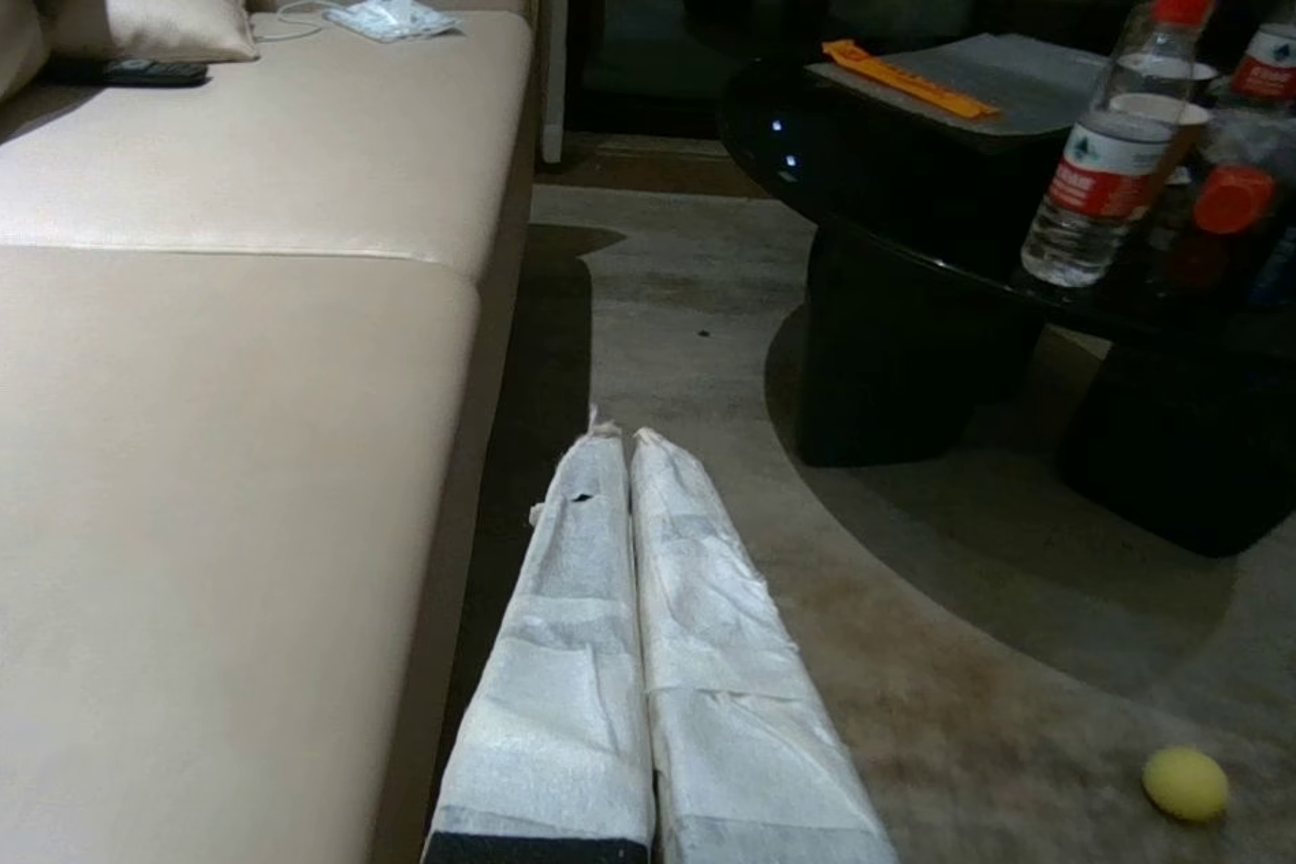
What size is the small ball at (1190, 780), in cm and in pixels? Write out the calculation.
Actual size ≈ 6.9 cm
Edges: (1166, 816), (1207, 756)
Size in pixels = sqrt((1207 - 1166)^2 + (816 - 756)^2) = 73 px
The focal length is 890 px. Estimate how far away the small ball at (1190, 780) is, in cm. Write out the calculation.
Distance from the camera = focal length * actual size / size in pixels = 890 * 6.9 / 73 = 84.1 cm
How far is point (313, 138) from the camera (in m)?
0.93
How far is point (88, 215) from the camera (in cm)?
79.3
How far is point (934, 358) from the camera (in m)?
1.10
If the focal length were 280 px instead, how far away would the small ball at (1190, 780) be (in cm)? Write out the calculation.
Distance from the camera = focal length * actual size / size in pixels = 280 * 6.9 / 73 = 26.5 cm
